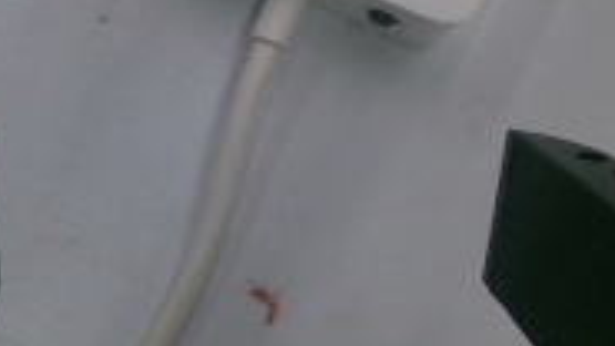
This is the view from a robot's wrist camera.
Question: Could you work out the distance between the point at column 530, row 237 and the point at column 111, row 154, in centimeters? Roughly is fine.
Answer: 13 cm.

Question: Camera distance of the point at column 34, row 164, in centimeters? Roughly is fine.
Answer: 20 cm.

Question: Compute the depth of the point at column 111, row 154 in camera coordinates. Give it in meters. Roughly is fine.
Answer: 0.20 m.

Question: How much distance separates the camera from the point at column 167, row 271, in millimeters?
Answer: 202 mm.

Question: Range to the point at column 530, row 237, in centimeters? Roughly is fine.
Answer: 11 cm.

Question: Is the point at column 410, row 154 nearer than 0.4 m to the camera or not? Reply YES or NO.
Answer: YES.

